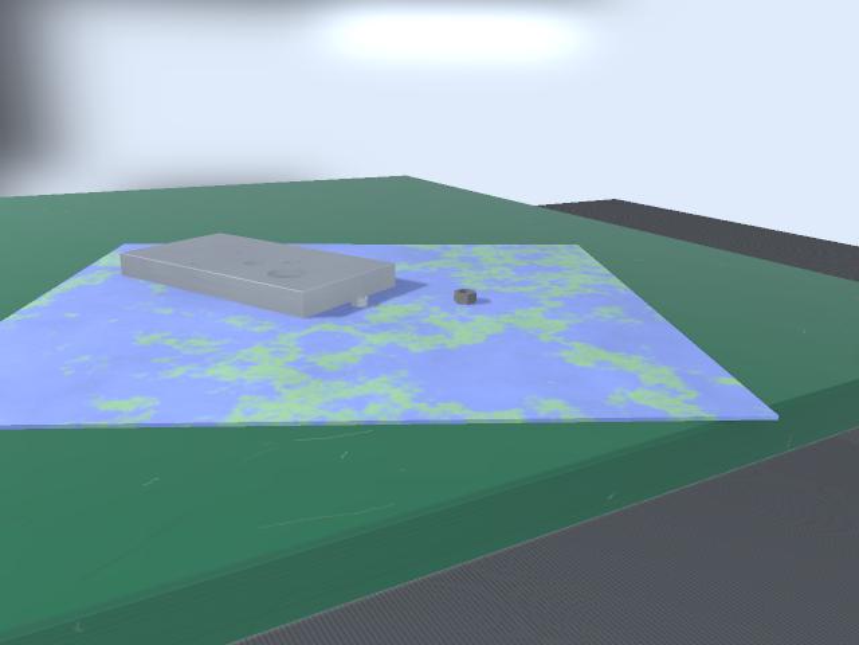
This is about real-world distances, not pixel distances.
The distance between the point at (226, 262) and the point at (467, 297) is 17 centimeters.
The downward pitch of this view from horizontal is 18 degrees.
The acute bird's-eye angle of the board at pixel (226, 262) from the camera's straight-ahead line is 57 degrees.
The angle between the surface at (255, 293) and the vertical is 0 degrees.
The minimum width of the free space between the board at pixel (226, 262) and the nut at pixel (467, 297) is 5 centimeters.
